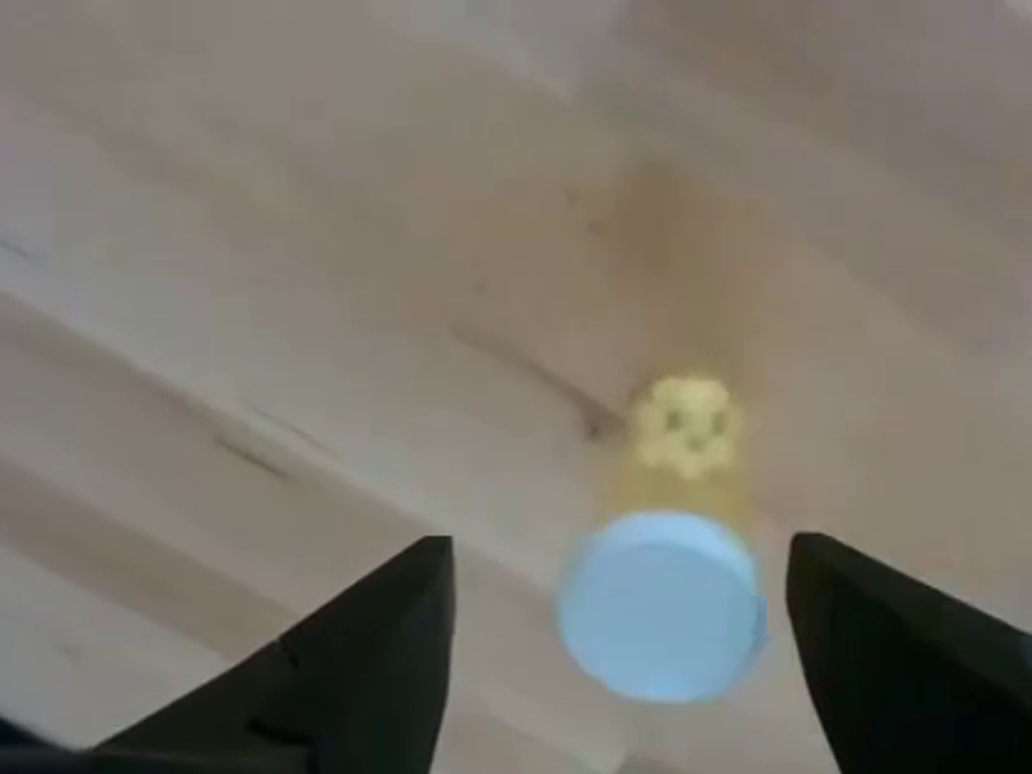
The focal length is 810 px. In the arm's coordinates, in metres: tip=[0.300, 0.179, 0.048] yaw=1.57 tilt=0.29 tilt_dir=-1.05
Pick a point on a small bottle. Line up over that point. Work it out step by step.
Small bottle: at (661, 604)
Where the gripper would land: (638, 576)
Error right in the picture: about 0.005 m
Error up in the picture: about 0.008 m, ignoring height (the point only appears below the landing spot because of the viewpoint)
Picture right, in the arm's axes = (cos(yaw), sin(yaw)) = (cos(1.57), sin(1.57)) = (0.001, 1.000)
Picture up, in the arm's axes = (-sin(yaw), cos(yaw)) = (-1.000, 0.001)
Move = error right * picture right + error up * picture up = 0.005 * (0.001, 1.000) + 0.008 * (-1.000, 0.001) = (-0.008, 0.005) m
New position = tip + move = (0.300, 0.179) + (-0.008, 0.005) = (0.292, 0.184) m
Distance to move = sqrt((-0.008)^2 + 0.005^2) = 0.009 m
Already lined up (within 0.02 m)? 0.009 < 0.02, so yes
